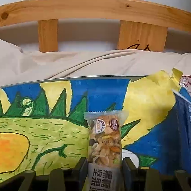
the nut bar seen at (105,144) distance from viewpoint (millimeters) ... 171
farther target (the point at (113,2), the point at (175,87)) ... point at (113,2)
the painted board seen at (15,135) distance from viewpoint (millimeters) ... 224
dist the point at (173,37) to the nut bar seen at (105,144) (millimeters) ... 348
